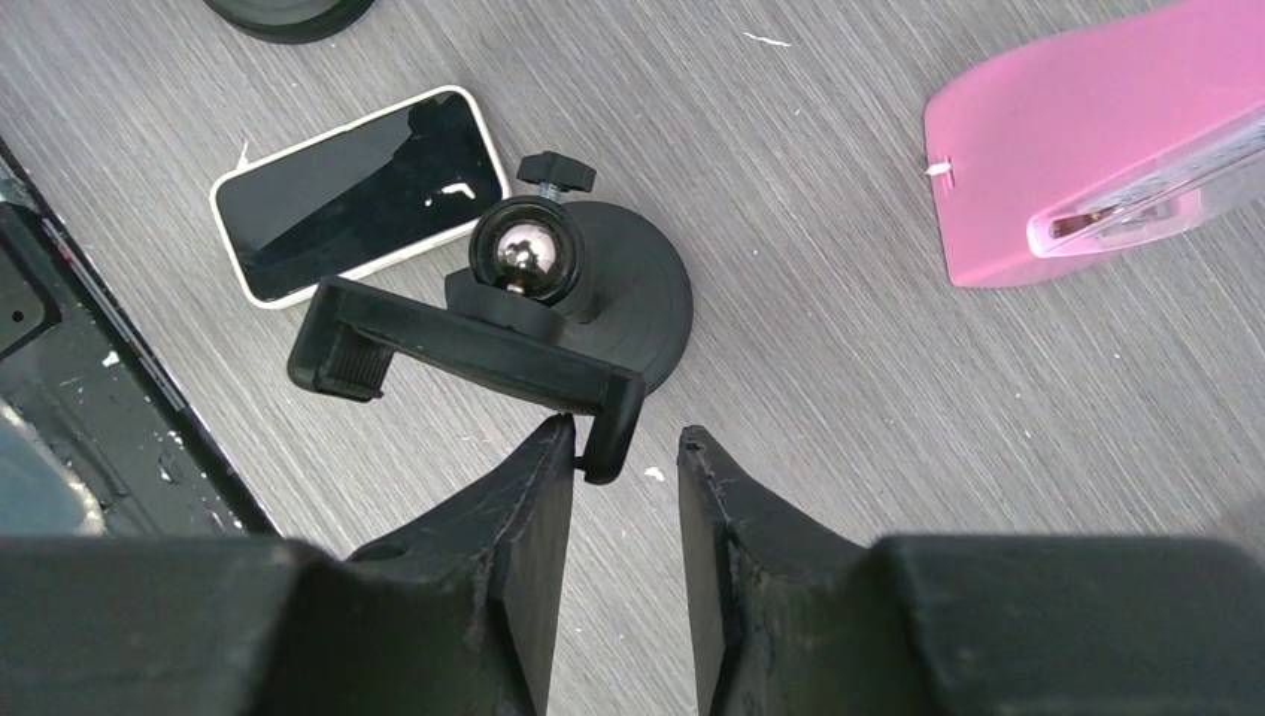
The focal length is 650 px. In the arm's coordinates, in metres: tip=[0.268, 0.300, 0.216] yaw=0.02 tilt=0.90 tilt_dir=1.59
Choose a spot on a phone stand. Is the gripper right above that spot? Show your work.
Phone stand: at (560, 328)
Going straight down, the gripper lands at: (622, 432)
Gap right in the image ≈ -0.016 m
Gap up in the image ≈ 0.024 m
Image right, in the arm's axes = (cos(yaw), sin(yaw)) = (cos(0.02), sin(0.02)) = (1.000, 0.020)
Image up, in the arm's axes = (-sin(yaw), cos(yaw)) = (-0.020, 1.000)
Move = gap right × image right + gap up × image up = -0.016 × (1.000, 0.020) + 0.024 × (-0.020, 1.000) = (-0.016, 0.024) m
Target = tip + move = (0.268, 0.300) + (-0.016, 0.024) = (0.252, 0.324) m
Distance to move = √((-0.016)² + 0.024²) = 0.029 m
Lined up (within 0.02 m)? 0.029 ≥ 0.02, so no
